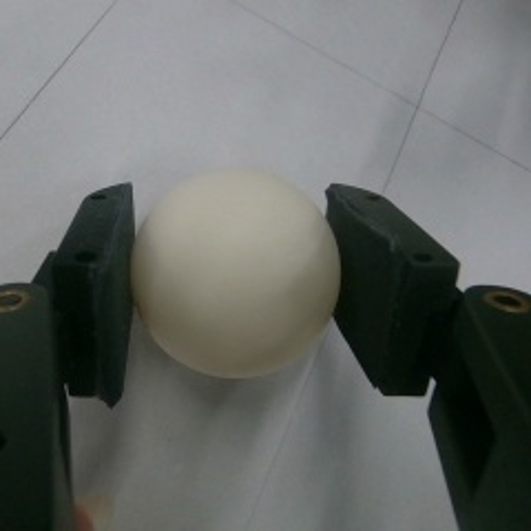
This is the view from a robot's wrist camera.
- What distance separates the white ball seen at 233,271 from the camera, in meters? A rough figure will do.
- 0.09 meters
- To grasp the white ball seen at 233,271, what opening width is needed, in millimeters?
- 41 millimeters
